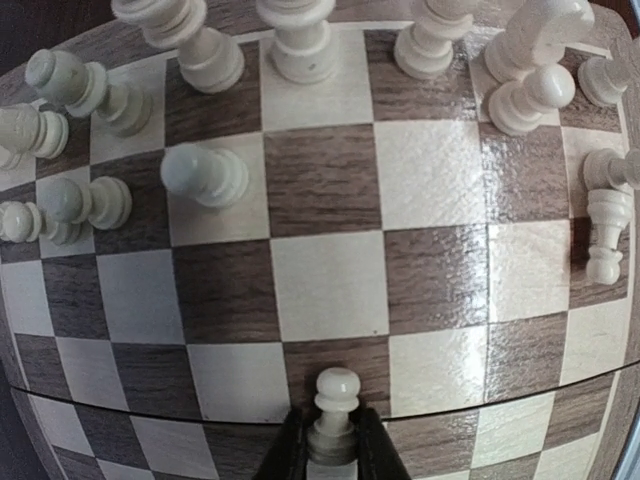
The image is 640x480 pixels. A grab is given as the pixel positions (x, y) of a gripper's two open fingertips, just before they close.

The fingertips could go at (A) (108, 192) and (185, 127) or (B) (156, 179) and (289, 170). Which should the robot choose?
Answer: B

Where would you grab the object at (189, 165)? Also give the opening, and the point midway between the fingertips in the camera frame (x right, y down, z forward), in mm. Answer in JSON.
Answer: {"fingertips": [[196, 132], [230, 230]], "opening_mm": 28, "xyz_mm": [-30, -18, 83]}

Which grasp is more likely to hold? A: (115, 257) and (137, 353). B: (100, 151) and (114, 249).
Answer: B

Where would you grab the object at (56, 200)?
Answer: [[92, 144], [118, 260]]

